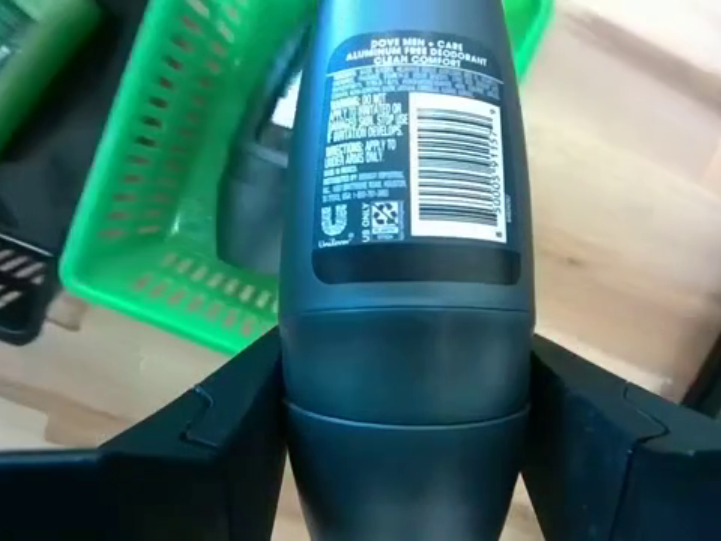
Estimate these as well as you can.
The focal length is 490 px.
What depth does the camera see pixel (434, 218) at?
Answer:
Estimated at 7.5 cm.
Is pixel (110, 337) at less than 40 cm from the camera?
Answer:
yes
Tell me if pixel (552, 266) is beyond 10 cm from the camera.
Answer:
yes
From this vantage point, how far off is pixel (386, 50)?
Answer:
Somewhere near 8.0 cm.
